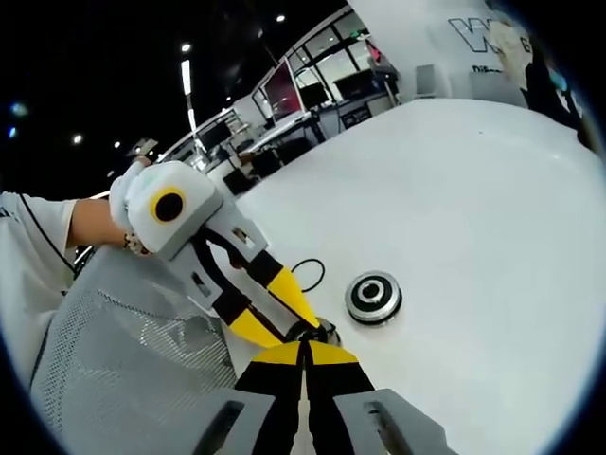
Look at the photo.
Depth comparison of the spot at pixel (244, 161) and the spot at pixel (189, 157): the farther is the spot at pixel (189, 157).
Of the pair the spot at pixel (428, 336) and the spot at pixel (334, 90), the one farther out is the spot at pixel (334, 90).
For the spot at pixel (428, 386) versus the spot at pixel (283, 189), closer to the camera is the spot at pixel (428, 386).
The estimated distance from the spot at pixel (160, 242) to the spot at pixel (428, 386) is 20.4 cm.
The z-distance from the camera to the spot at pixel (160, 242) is 11.8 cm.
